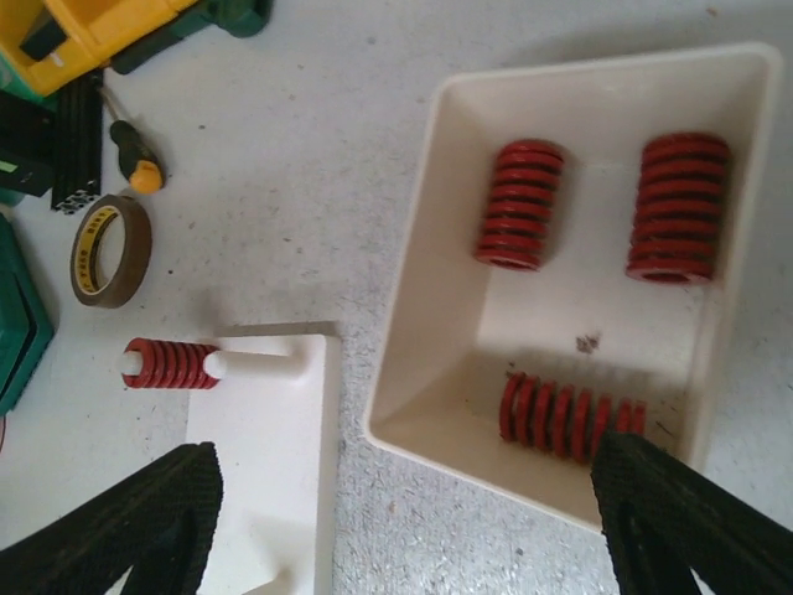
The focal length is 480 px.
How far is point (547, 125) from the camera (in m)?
0.196
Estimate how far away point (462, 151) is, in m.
0.202
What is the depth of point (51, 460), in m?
0.442
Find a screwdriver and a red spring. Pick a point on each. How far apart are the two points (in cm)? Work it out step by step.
Screwdriver: pixel (141, 167), depth ≈ 38.9 cm
Red spring: pixel (684, 164), depth ≈ 17.4 cm
Gap across the image ≈ 31.6 cm
Depth gap = 38.9 - 17.4 = 21.5 cm
Distance = √(gap across the image² + depth gap²) = √(31.6² + 21.5²) = 38.2 cm
